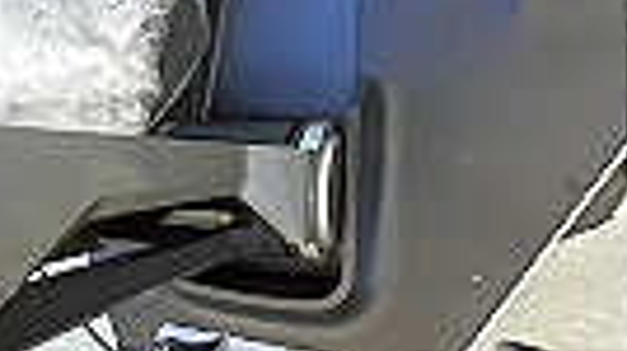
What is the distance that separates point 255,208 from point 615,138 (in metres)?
0.280

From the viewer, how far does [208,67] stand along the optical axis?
0.488m

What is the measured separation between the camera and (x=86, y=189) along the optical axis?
149mm

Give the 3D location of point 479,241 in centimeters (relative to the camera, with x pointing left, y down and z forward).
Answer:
(-13.4, 5.3, 34.7)

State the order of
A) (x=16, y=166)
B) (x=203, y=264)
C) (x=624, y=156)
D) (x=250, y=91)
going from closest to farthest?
1. (x=16, y=166)
2. (x=203, y=264)
3. (x=624, y=156)
4. (x=250, y=91)

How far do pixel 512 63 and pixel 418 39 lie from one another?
0.079m

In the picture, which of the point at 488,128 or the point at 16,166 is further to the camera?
the point at 488,128

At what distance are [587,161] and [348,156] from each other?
0.608 ft

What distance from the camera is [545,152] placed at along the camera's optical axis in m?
0.341

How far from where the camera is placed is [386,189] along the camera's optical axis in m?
0.369

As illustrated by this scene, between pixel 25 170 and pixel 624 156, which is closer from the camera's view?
pixel 25 170

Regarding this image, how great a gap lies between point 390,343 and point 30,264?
306mm

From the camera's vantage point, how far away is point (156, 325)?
474 mm

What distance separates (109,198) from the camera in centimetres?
16.0

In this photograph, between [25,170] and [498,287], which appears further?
[498,287]

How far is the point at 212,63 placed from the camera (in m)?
0.488

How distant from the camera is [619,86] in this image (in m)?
0.329

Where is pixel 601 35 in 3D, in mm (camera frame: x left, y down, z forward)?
(-227, -111, 335)

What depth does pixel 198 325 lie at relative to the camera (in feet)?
1.478

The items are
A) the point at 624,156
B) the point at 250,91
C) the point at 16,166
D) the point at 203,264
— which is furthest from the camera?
the point at 250,91

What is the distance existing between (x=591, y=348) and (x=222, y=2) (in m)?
0.671

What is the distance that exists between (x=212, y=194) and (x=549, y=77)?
0.286 m

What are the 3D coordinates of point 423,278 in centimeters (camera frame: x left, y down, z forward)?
(-9.0, 8.5, 35.4)
